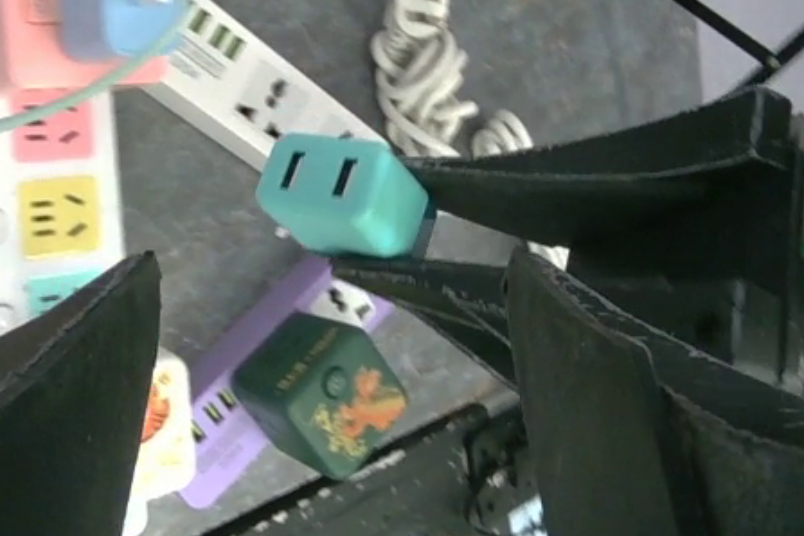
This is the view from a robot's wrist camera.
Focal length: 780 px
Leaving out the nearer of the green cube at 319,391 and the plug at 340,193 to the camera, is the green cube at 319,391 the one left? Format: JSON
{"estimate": "yes"}
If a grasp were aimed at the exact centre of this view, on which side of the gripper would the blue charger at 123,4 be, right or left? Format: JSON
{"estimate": "left"}
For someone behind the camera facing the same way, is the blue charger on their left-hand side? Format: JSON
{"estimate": "yes"}
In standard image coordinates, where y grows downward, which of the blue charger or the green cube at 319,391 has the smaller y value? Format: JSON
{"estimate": "the blue charger"}
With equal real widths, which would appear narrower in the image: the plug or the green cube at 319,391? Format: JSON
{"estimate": "the green cube"}
